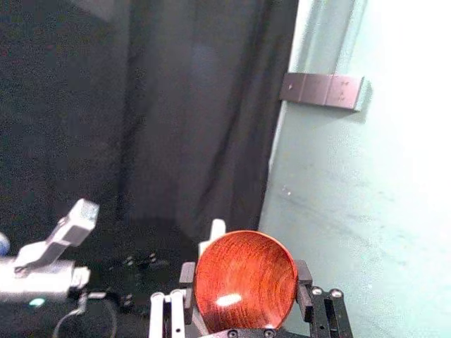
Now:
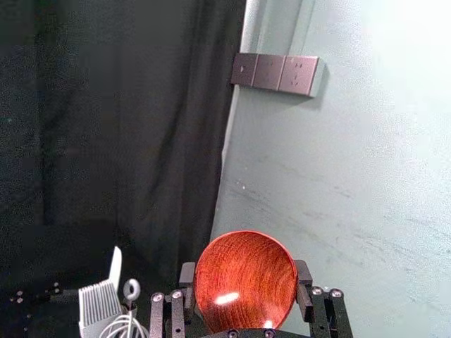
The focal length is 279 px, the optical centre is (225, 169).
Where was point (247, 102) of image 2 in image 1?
[294, 116]
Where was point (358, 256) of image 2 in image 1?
[402, 256]
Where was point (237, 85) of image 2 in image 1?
[284, 101]
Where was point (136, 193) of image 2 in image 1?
[192, 195]
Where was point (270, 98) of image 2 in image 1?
[316, 112]
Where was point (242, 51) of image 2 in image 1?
[290, 71]
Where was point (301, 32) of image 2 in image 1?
[346, 53]
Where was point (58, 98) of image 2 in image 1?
[138, 111]
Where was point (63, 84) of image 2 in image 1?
[143, 100]
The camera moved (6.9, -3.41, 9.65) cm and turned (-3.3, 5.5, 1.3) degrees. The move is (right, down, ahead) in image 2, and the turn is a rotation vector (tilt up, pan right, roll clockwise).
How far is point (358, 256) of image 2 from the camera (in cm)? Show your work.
In image 1: (402, 256)
Lens distortion: small
Corrected for the turn = (402, 256) rotated by (3.3, -5.5, -1.3) degrees = (366, 231)
Parallax in y = 231 - 256 = -25 px
Pixels from centre = 231 - 169 = 62 px
Depth = (focal length * move down - pixels from centre * move ahead) / parallax = (279 * (-3.41) - 62 * 9.65) / (-25) = (-951.39 - 598.3) / (-25) = -1549.69 / (-25) = 62.0 cm
